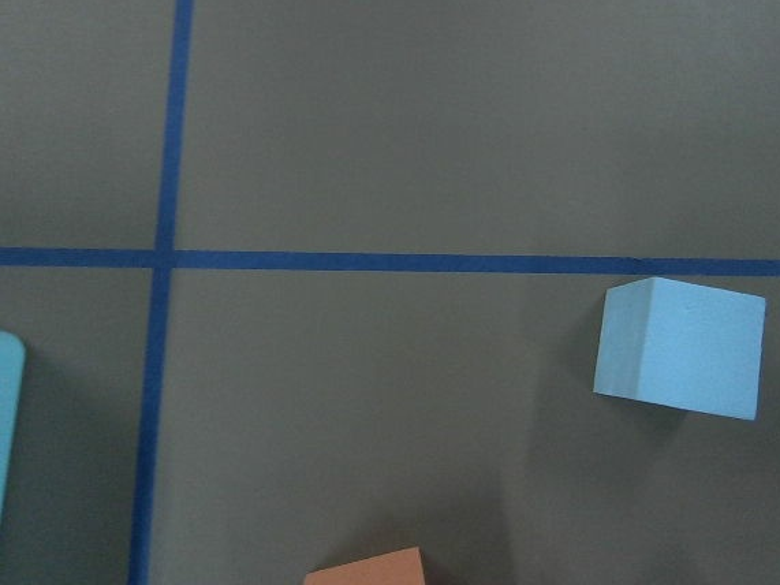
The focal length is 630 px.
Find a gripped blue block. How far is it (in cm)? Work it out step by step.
Location: (680, 342)
Edge pixels: (602, 331), (759, 358)
Size in pixels = √((759 - 602)² + (358 - 331)²) = 159 px
True size ≈ 8.0 cm
Distance from the camera = focal length · true size / size in pixels = 630 · 8.0 / 159 = 31.7 cm
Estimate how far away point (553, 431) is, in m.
0.35
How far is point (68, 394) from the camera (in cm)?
33.3
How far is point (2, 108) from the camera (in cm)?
34.8
